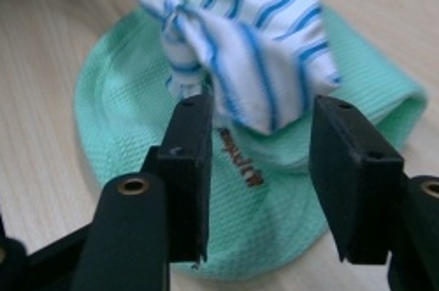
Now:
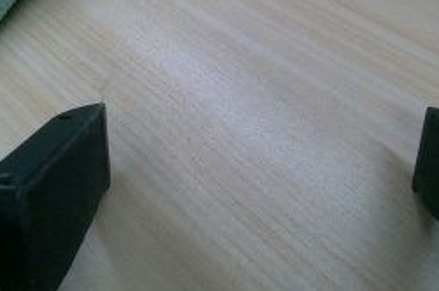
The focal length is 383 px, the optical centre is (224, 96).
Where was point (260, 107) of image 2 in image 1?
out of view
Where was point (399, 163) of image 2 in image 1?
out of view
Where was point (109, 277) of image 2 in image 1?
out of view
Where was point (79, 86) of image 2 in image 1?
hidden
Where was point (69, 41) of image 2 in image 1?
hidden
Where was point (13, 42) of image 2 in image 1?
hidden
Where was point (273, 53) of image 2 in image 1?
out of view
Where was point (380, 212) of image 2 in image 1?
out of view
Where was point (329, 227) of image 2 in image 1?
out of view
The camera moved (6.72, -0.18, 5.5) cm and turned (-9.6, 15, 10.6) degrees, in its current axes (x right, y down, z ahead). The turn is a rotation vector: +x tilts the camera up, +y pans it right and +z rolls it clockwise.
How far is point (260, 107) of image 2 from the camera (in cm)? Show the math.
In image 1: out of view, so can't triangulate
Depth ≈ 11.3 cm
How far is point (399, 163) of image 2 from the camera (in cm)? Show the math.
In image 1: out of view, so can't triangulate
Depth ≈ 10.4 cm
